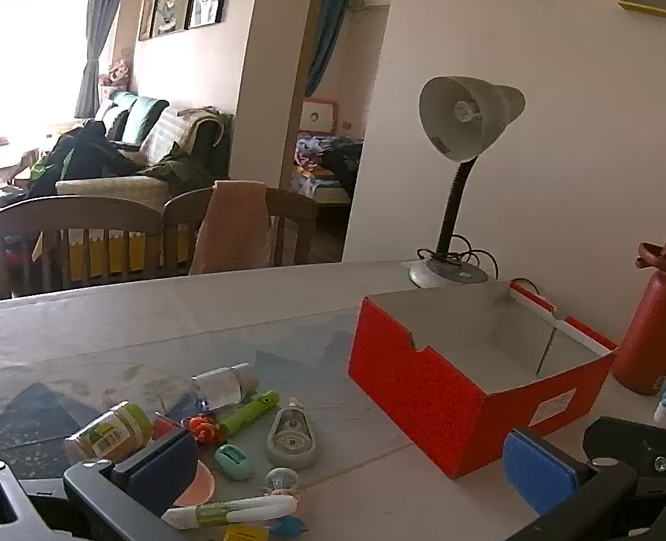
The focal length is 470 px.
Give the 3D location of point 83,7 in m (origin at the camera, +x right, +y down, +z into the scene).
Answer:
(-2.412, -2.601, 3.655)

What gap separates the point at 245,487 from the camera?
39.0cm

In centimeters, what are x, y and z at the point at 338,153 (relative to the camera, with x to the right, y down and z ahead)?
(3.6, -94.3, 377.8)

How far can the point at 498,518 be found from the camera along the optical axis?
1.277ft

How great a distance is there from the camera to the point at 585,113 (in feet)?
2.828

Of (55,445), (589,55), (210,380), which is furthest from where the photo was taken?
(589,55)

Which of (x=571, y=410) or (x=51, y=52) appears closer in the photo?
(x=571, y=410)

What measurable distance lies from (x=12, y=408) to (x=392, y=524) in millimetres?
407

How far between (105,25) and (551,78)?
4422 millimetres

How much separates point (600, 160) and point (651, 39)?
28.9 centimetres

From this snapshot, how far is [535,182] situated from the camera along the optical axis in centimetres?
98.8

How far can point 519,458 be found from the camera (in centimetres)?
11.4

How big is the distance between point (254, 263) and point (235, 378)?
84.8 centimetres

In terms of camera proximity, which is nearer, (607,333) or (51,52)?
(607,333)

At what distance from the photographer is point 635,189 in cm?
79.3

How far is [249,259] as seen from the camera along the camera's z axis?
129.9 centimetres

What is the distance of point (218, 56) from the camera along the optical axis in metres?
2.319

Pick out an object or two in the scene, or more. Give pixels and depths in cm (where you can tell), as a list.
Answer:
- table (39,340): 53.0 cm
- red box (471,379)
